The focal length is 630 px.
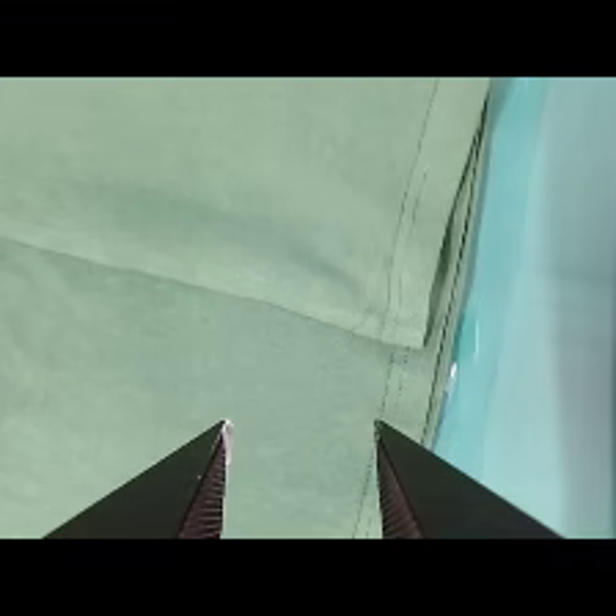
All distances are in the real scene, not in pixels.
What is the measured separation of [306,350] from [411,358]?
0.05 metres

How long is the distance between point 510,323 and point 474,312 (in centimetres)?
1.8

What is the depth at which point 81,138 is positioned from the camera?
1.080 ft

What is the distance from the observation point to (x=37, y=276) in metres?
0.34

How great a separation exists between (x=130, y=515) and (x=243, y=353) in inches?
8.76

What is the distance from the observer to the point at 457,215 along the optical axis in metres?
0.30

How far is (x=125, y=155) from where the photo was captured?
0.33 m

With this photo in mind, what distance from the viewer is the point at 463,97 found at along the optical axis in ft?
0.97

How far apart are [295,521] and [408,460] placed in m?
0.22

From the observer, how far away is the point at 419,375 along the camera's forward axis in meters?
0.32

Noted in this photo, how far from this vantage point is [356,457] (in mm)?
332

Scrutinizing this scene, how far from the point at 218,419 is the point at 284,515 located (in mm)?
64

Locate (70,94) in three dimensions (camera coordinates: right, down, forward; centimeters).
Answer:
(-10.2, -12.8, 32.7)

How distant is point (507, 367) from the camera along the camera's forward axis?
314mm

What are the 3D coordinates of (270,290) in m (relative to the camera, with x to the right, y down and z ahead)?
(0.002, -0.027, 0.325)

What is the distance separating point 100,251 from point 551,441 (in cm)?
25.1

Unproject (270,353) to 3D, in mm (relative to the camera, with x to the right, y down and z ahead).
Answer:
(2, 6, 331)

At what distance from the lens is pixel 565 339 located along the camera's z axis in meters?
0.31
